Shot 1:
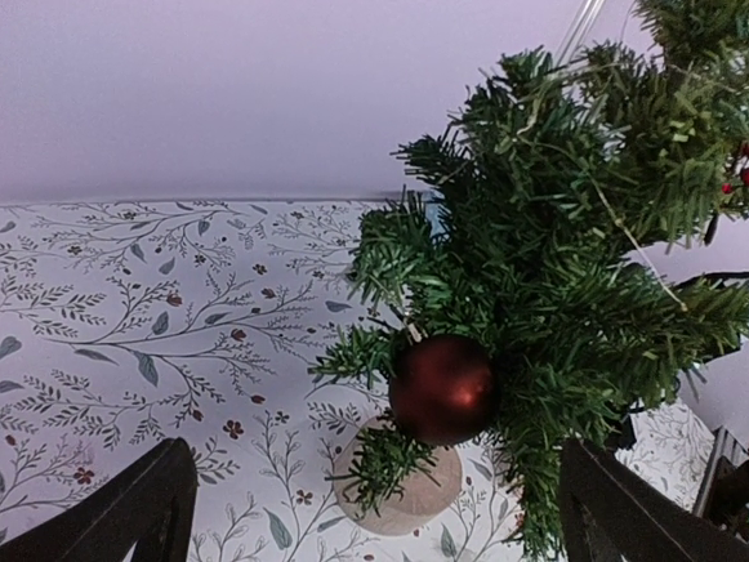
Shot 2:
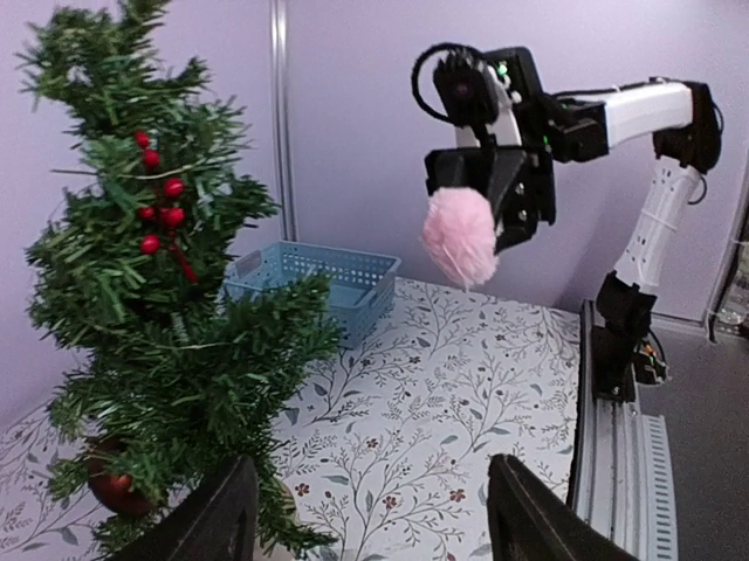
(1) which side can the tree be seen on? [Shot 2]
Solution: left
